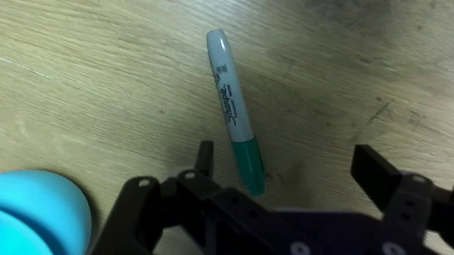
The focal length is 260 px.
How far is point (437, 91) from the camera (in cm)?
21.7
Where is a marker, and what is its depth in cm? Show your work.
Location: (232, 99)
Endpoints: (213, 29), (258, 195)
Size in pixels = sqrt((258 - 213)^2 + (195 - 29)^2) = 172 px
Physical size: about 14.1 cm
Distance from the camera = focal length * physical size / size in pixels = 260 * 14.1 / 172 = 21.3 cm
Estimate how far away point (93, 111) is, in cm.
21.8
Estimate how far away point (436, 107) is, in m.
0.221
